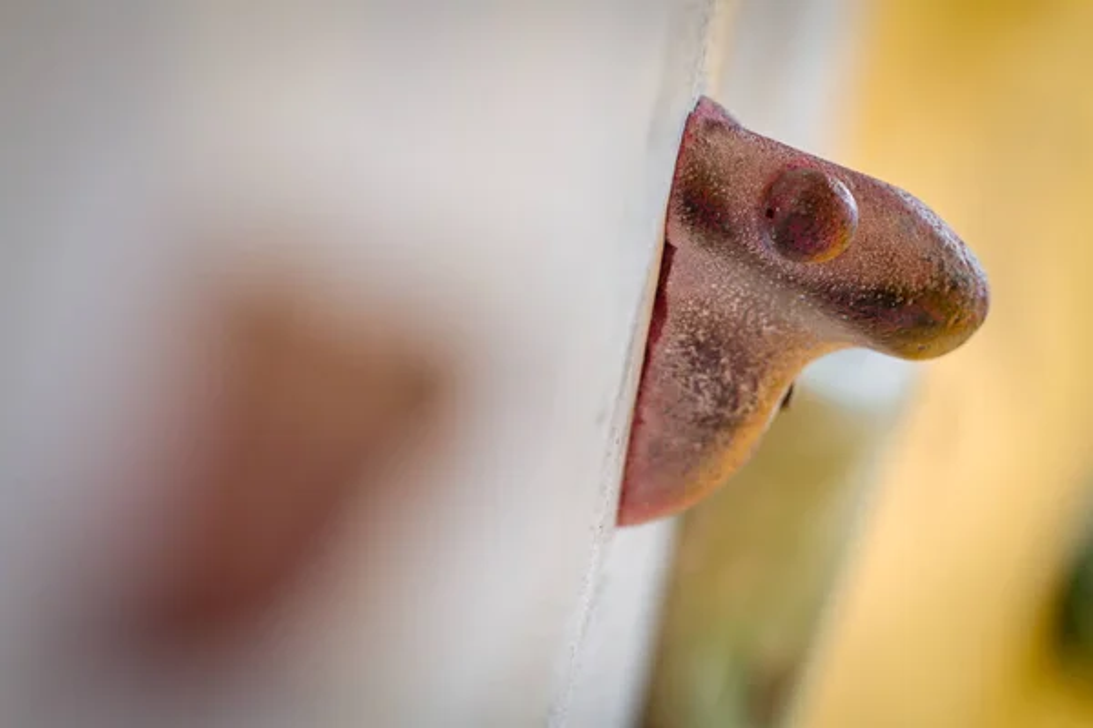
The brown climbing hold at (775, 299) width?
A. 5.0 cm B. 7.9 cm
B.
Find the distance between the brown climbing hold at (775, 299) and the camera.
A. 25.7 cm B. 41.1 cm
B.
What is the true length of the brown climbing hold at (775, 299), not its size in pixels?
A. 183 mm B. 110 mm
B.
